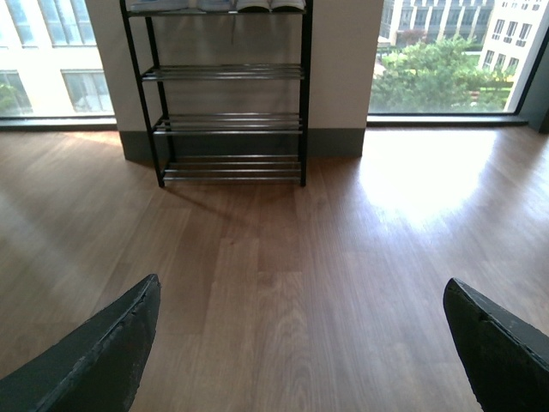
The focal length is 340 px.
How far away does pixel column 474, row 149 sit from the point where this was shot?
Approx. 151.4cm.

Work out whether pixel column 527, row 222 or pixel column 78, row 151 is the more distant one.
Pixel column 78, row 151.

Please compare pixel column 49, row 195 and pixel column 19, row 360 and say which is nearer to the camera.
Pixel column 19, row 360.

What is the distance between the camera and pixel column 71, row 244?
Approx. 93.0cm.

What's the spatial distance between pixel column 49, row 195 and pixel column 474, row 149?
Approx. 171.8cm.

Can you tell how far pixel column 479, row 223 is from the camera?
Approx. 101.3cm.

